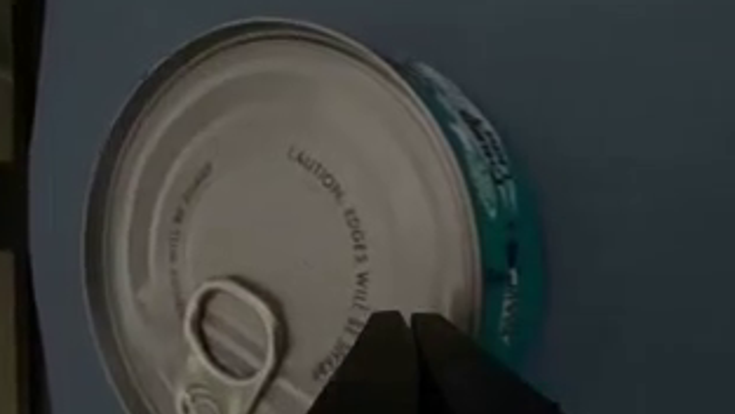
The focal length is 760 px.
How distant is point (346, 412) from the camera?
0.234 feet

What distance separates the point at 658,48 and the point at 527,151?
0.090 feet

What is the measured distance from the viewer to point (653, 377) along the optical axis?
0.417 feet

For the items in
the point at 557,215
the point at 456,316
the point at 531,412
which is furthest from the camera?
the point at 557,215

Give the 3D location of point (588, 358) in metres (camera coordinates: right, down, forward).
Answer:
(0.038, 0.026, 0.133)

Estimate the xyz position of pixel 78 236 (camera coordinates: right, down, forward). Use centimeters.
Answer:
(-7.8, 0.8, 20.2)

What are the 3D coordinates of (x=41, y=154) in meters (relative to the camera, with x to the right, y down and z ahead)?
(-0.091, -0.015, 0.208)

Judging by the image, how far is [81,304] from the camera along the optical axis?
0.666 ft

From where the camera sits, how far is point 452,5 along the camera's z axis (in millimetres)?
144

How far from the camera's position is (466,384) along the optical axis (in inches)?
3.10

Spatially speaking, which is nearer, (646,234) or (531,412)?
(531,412)

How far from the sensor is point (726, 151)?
121mm

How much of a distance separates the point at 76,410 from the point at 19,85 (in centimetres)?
9.2

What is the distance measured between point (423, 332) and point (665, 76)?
63mm

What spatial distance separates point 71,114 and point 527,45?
0.414 ft

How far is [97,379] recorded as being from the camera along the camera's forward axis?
20.1cm

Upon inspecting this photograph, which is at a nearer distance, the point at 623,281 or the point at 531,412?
the point at 531,412

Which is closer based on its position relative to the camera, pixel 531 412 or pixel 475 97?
pixel 531 412

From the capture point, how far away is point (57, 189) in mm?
205

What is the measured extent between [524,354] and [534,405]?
0.200 ft

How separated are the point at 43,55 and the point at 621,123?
15.6 centimetres

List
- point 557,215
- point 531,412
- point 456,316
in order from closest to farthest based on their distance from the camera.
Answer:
point 531,412, point 456,316, point 557,215

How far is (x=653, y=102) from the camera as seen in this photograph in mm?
126
